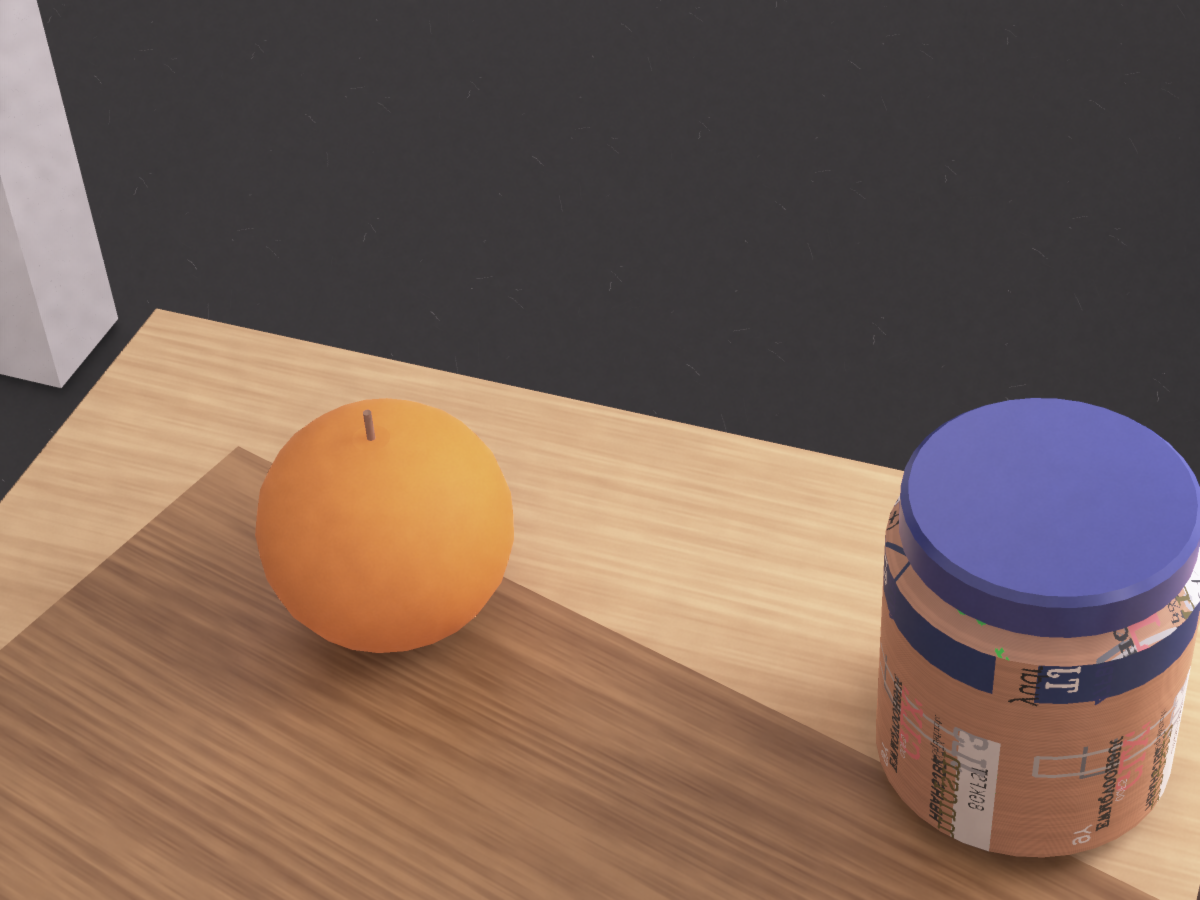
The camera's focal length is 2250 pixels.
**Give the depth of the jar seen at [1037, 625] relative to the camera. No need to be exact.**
Around 566mm

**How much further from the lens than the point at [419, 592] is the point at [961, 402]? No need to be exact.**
Around 1436mm

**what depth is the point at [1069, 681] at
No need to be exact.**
Around 573mm

